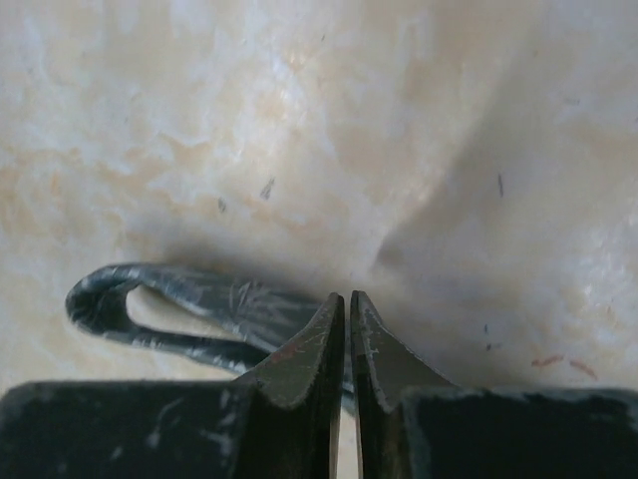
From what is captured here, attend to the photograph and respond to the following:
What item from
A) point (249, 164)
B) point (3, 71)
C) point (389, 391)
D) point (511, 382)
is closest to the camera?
point (389, 391)

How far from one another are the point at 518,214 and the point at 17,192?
0.850ft

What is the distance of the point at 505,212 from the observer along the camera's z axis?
0.463 ft

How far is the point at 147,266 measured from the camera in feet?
0.613

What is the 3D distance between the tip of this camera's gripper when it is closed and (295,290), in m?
0.046

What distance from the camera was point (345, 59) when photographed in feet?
0.492

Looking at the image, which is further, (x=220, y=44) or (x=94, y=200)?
(x=94, y=200)

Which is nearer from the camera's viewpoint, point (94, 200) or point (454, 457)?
point (454, 457)

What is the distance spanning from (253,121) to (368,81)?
5.0 cm

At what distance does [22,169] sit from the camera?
244 millimetres

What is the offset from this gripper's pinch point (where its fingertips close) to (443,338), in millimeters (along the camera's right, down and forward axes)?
(39, 18, 18)

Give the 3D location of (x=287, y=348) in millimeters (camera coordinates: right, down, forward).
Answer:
(-7, 24, 95)

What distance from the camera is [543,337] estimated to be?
5.83 inches

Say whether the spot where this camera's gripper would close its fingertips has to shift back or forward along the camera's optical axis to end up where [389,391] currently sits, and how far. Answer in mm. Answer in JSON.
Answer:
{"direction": "back", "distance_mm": 79}

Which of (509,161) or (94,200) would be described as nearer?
(509,161)

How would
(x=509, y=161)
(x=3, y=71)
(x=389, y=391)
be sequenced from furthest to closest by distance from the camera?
1. (x=3, y=71)
2. (x=509, y=161)
3. (x=389, y=391)

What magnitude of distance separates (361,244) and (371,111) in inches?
1.99

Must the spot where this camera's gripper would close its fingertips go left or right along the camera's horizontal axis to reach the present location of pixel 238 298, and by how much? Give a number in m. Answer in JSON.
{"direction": "left", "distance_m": 0.042}

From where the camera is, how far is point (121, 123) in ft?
0.669

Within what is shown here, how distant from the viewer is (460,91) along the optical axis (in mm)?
136

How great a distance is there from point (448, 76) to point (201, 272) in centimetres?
12.5

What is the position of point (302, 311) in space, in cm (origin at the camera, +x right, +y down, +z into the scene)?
(-0.6, 2.9, 17.3)

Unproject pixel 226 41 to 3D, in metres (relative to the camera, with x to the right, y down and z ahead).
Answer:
(-0.035, -0.075, 0.168)

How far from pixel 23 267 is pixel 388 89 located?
24.6 cm

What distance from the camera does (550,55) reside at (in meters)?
0.122

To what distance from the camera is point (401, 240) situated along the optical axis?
0.529 ft

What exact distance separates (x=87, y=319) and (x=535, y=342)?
0.189 m
